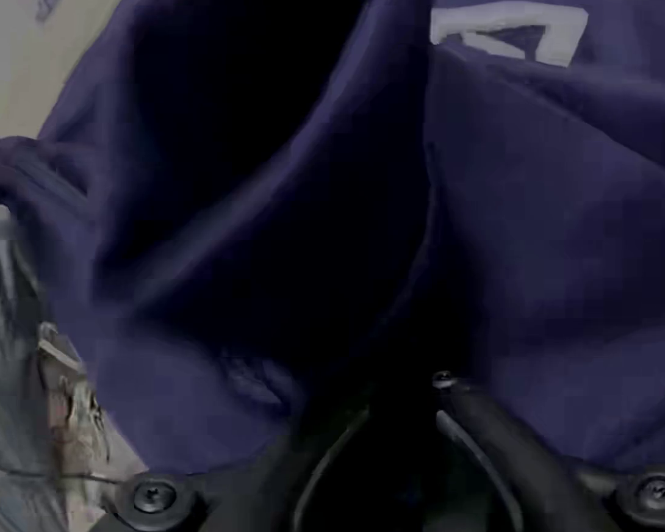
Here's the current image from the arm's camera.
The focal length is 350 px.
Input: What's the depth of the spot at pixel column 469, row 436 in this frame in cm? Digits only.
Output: 7
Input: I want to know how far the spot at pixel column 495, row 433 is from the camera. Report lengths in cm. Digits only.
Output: 6
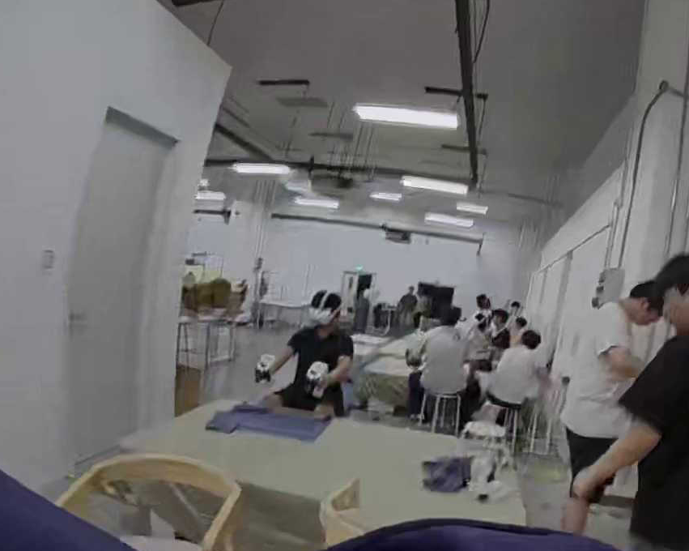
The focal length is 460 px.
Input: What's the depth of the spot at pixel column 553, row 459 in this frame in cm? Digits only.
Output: 384
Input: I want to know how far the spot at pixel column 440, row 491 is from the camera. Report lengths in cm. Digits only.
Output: 191
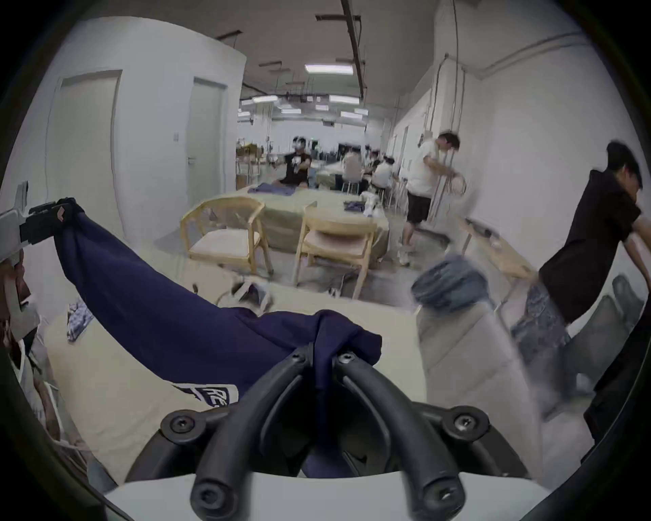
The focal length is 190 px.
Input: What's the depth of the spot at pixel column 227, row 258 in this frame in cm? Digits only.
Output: 108
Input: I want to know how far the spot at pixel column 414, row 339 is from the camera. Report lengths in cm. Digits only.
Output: 70
